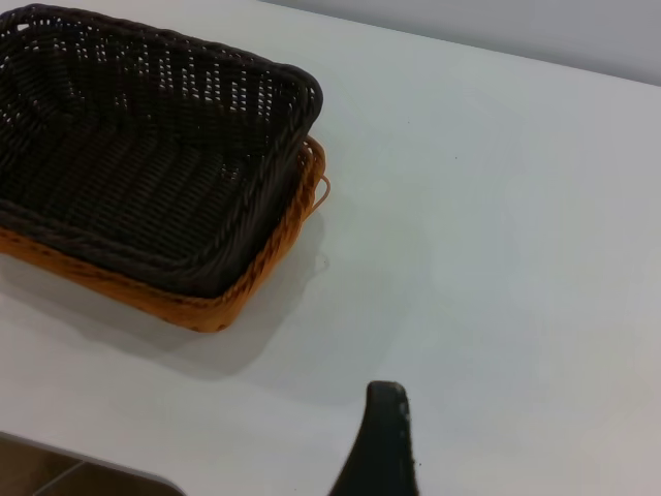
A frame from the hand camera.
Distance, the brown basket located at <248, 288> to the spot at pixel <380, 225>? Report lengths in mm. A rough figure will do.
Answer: Roughly 192 millimetres in a straight line.
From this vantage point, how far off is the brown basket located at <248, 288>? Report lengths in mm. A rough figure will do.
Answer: Depth: 459 millimetres.
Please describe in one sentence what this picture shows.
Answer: The picture shows a dark woven basket nested inside an orange-brown woven basket on a white surface, with a black part, apparently of the gripper, visible at the bottom edge.
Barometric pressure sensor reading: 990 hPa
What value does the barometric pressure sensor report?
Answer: The barometric pressure sensor reports 990 hPa.
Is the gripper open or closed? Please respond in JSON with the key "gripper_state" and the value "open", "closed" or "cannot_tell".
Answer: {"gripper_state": "cannot_tell"}
